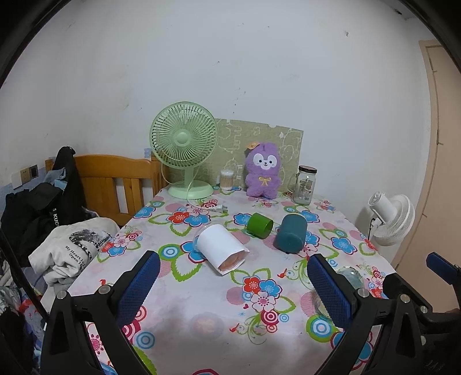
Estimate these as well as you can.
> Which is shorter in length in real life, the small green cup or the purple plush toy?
the small green cup
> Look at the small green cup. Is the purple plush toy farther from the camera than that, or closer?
farther
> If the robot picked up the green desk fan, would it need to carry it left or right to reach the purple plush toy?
right
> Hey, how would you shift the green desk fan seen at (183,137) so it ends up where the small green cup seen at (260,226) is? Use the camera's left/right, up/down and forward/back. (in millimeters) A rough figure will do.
209 millimetres right / 246 millimetres down / 78 millimetres back
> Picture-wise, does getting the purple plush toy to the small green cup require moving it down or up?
down
